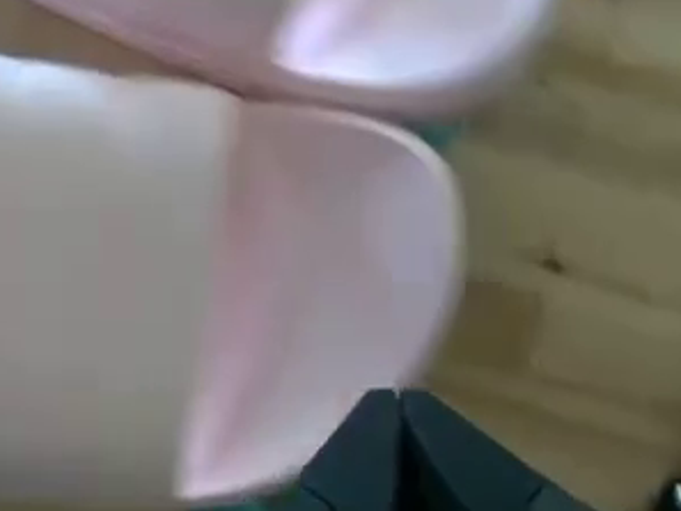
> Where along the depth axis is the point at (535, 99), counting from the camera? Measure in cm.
35.8cm
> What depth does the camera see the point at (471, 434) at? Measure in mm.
87mm
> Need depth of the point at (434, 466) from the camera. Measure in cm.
8.0cm
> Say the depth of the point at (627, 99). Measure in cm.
35.5cm
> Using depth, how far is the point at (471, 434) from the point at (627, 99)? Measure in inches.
12.1in
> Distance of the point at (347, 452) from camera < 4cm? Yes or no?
no
